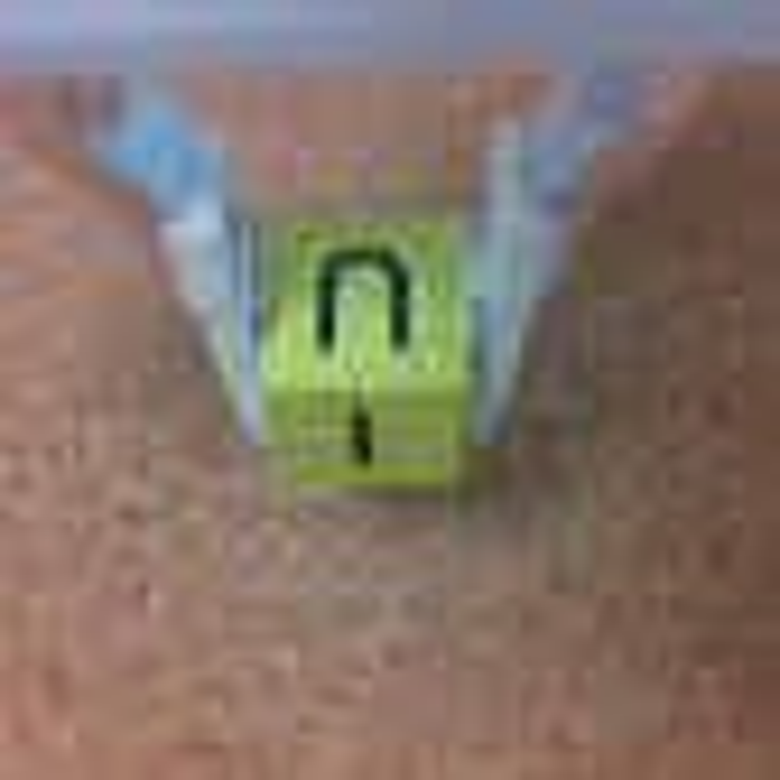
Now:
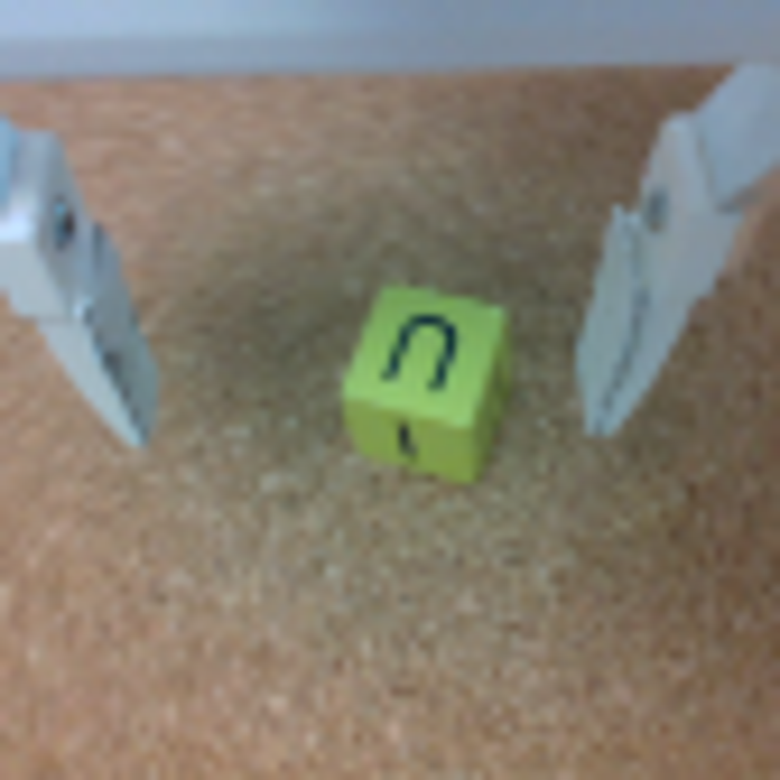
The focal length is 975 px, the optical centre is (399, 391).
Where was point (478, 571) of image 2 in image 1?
[309, 624]
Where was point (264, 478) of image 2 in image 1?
[113, 487]
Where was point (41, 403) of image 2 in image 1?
out of view
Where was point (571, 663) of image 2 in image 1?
[382, 747]
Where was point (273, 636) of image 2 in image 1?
[75, 662]
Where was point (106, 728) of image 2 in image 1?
out of view
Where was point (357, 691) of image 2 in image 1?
[145, 740]
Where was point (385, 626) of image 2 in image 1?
[194, 671]
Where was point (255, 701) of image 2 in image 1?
[36, 732]
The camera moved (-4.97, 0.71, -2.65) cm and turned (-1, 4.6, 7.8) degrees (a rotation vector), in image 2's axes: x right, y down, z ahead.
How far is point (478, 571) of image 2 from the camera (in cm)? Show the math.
In image 1: (309, 624)
Lens distortion: small
Corrected for the turn = (309, 624) rotated by (1, -4.6, -7.8) degrees = (262, 624)
Shift in x = 262 - 478 = -216 px
Pixels from centre = 262 - 399 = -137 px
Depth = (focal length * move right - pixels from centre * move ahead) / shift = (975 * (-4.97) - (-137) * (-2.65)) / (-216) = (-4845.75 - 363.05) / (-216) = -5208.8 / (-216) = 24.1 cm
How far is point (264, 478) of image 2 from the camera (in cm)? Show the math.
In image 1: (113, 487)
Lens distortion: small
Corrected for the turn = (113, 487) rotated by (1, -4.6, -7.8) degrees = (42, 516)
Shift in x = 42 - 264 = -222 px
Pixels from centre = 42 - 399 = -357 px
Depth = (focal length * move right - pixels from centre * move ahead) / shift = (975 * (-4.97) - (-357) * (-2.65)) / (-222) = (-4845.75 - 946.05) / (-222) = -5791.8 / (-222) = 26.1 cm
